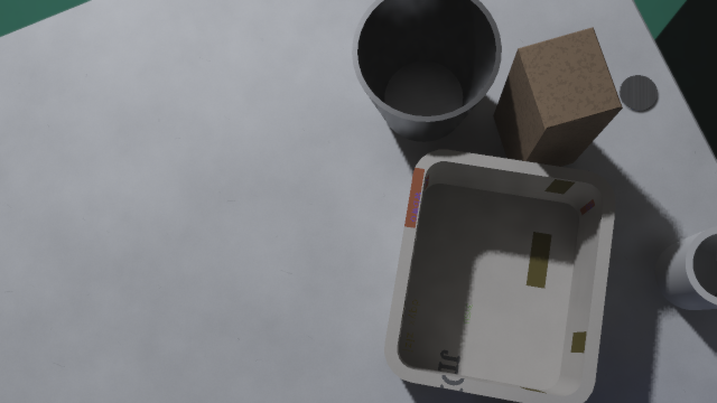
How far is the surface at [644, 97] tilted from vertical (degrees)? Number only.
90
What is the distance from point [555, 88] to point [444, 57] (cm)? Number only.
12.5
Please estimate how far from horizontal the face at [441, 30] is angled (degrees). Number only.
82
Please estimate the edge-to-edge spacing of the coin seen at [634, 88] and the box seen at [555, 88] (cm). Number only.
4.2
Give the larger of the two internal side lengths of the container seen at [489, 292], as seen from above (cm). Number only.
11.4
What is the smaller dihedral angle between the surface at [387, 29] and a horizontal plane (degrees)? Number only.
82
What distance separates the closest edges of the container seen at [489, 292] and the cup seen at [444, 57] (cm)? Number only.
1.3
